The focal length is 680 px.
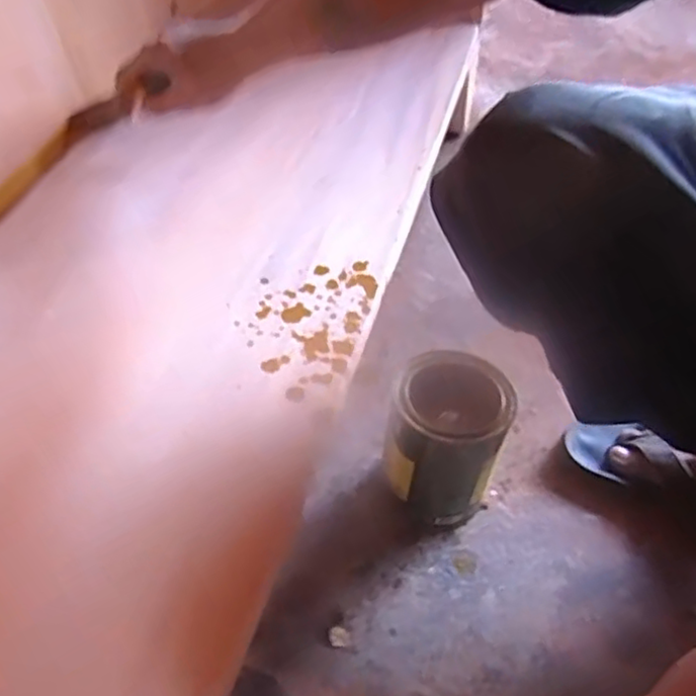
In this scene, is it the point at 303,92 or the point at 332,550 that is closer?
the point at 332,550

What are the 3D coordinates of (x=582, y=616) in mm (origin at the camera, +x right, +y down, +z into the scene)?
(209, 240, 578)

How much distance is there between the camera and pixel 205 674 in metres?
0.385

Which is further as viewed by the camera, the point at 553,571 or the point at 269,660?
the point at 553,571

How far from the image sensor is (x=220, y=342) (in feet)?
1.863

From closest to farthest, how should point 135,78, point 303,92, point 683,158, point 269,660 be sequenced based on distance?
point 683,158, point 269,660, point 135,78, point 303,92

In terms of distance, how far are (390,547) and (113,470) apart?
0.863 feet

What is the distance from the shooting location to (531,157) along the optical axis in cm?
46.1

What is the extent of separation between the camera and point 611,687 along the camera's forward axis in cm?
53.1

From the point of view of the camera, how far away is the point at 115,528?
449 mm

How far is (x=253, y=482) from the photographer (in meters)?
0.481

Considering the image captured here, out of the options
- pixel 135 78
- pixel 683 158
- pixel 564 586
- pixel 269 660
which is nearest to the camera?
pixel 683 158

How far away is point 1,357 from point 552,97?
44.4 centimetres

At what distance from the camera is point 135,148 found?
76.9cm

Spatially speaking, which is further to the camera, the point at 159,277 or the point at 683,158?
the point at 159,277

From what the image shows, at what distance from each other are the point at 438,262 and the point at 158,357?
438 millimetres

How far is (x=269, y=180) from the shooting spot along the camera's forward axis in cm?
75.5

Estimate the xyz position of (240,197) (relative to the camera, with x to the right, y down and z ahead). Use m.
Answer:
(-0.111, -0.152, 0.734)

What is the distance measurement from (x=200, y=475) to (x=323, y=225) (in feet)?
1.012

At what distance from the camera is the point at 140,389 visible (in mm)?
531

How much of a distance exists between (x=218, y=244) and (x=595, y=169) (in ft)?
1.174

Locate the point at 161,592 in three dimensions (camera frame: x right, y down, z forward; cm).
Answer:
(-11.9, 15.5, 42.0)

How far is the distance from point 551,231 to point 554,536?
321mm
